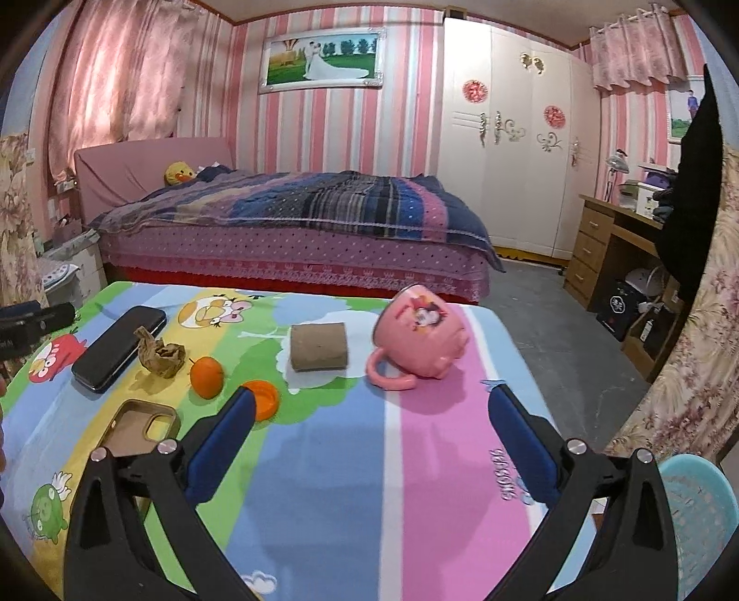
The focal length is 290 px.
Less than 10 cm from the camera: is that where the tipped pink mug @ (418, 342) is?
no

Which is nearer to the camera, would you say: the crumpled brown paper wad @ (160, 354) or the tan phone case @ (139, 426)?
the tan phone case

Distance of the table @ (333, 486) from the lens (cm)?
16.9 cm

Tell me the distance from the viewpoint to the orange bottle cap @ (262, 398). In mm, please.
230 mm

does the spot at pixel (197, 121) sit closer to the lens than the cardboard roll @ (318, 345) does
no

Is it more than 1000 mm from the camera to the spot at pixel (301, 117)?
yes

